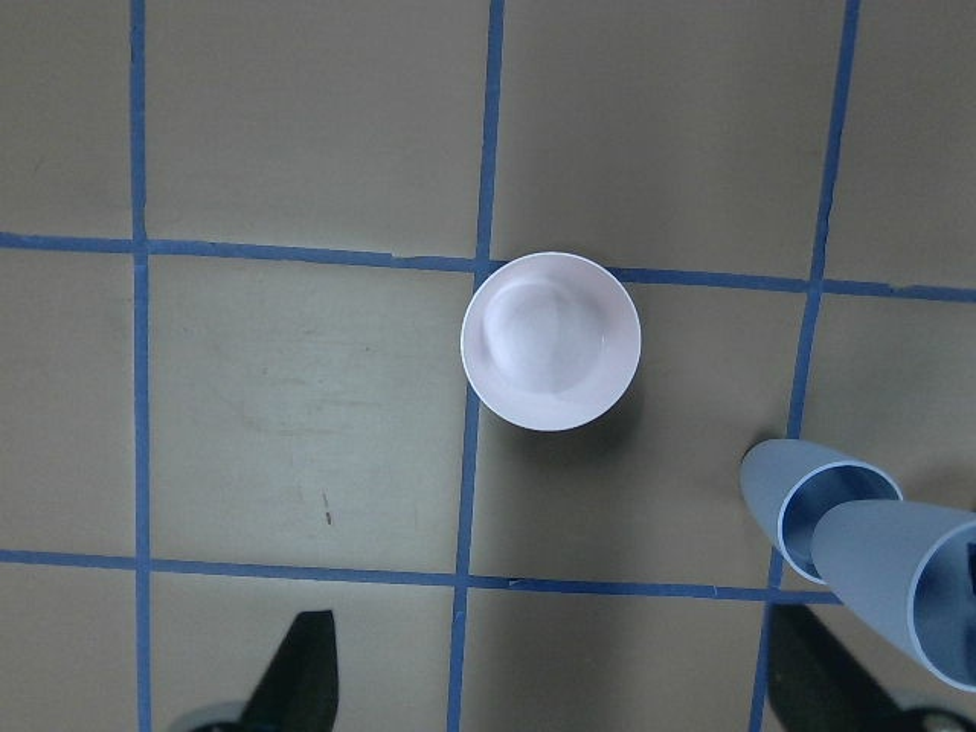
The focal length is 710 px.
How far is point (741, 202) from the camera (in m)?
0.497
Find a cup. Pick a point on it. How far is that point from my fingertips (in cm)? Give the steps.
Where the fingertips would meet: pixel (546, 621), depth ≈ 16.0 cm
Cup: pixel (790, 479), depth ≈ 43.6 cm
Forward = object depth - fingertip depth = 43.6 - 16.0 = 27.6 cm
Right of the fingertips ≈ 17.1 cm
Down from the fingertips ≈ 1.3 cm
Total distance = √(forward² + right² + down²) = √(27.6² + 17.1² + 1.3²) = 32.5 cm
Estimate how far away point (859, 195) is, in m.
0.497
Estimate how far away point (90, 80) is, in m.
0.477
